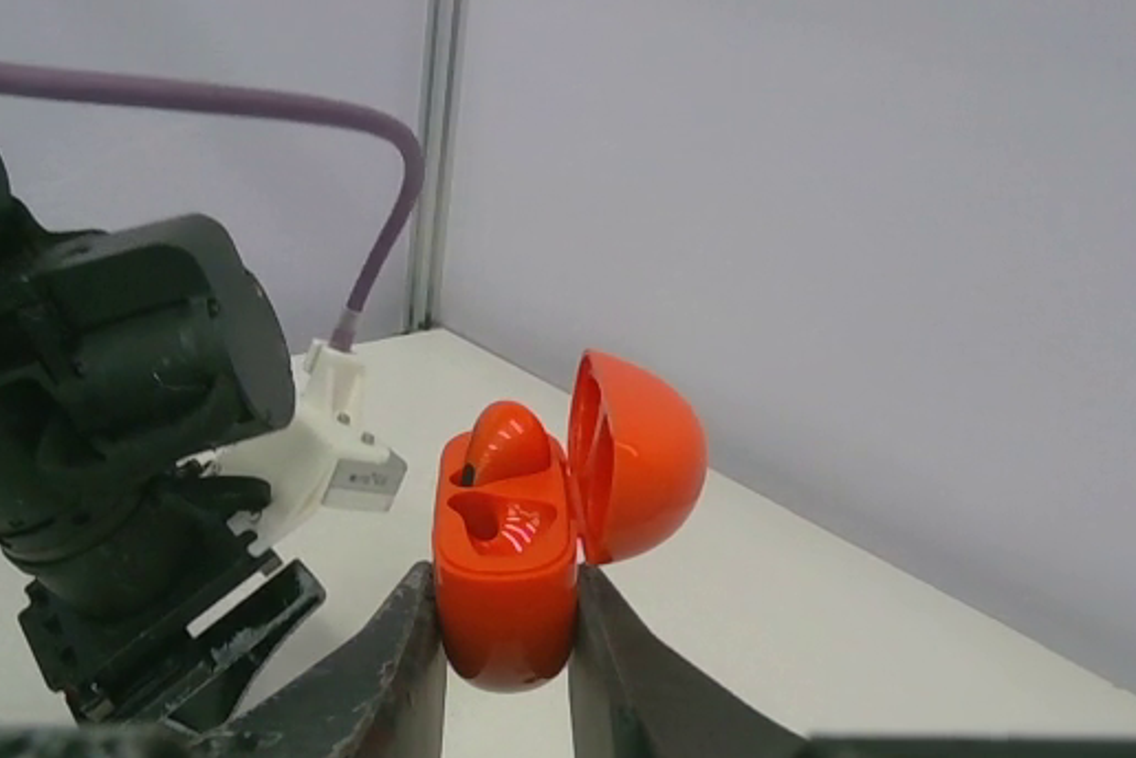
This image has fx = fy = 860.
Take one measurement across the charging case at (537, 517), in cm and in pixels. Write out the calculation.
True span: about 4.9 cm
Opposite edges: (441, 633), (655, 375)
Apparent span = sqrt((655 - 441)^2 + (633 - 375)^2) = 335 px
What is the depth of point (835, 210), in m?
0.641
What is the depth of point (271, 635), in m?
0.334
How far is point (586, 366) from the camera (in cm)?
13.6
